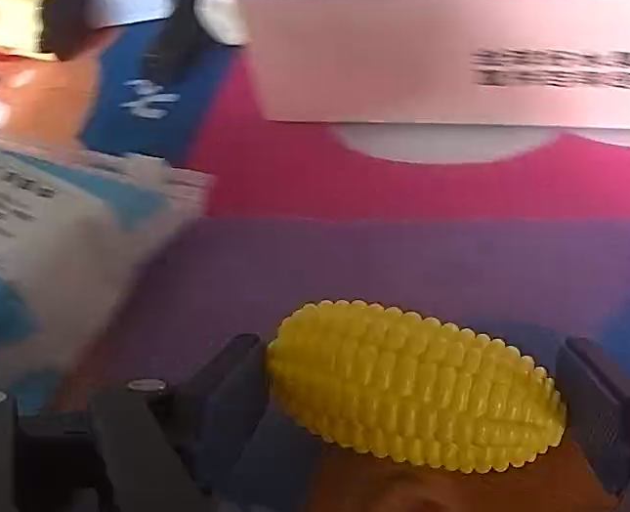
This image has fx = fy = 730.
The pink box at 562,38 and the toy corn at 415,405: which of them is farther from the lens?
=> pink box
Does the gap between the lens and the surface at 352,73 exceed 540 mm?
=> No
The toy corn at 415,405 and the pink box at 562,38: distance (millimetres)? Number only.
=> 128
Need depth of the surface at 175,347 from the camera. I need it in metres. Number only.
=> 0.196
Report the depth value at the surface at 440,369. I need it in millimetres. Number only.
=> 115
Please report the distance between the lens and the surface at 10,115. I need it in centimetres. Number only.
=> 29.8
